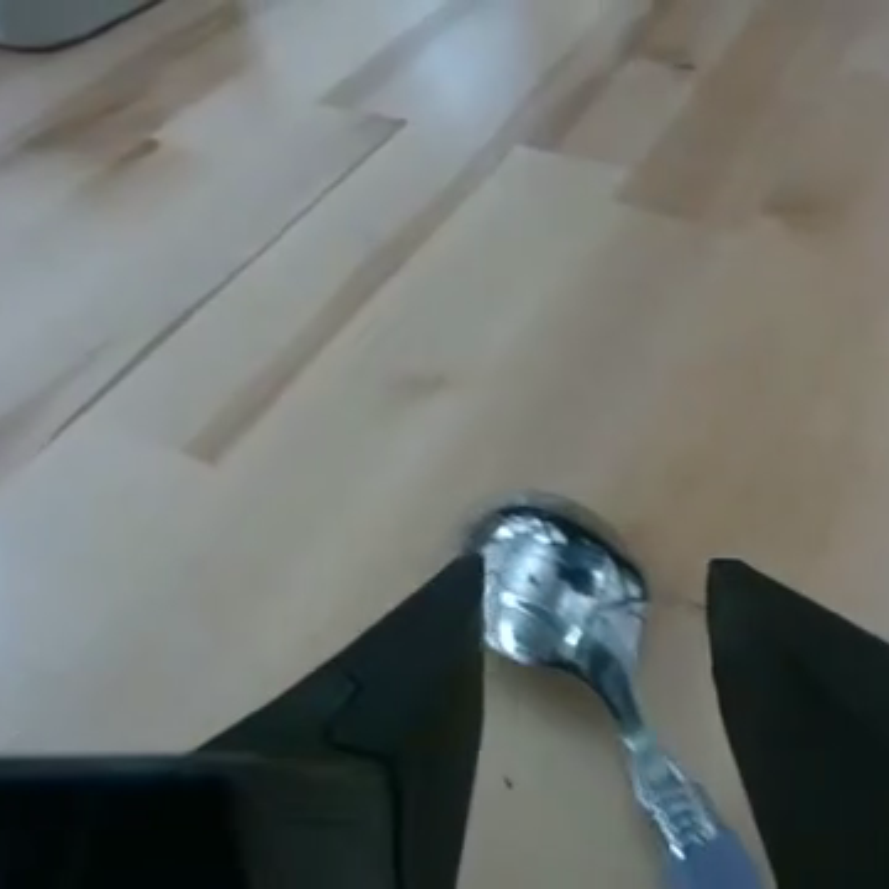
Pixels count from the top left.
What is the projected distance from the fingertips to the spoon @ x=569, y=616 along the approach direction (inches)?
1.3
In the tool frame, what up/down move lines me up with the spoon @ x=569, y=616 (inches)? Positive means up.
-1.0
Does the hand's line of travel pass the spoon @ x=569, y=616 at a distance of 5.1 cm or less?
yes
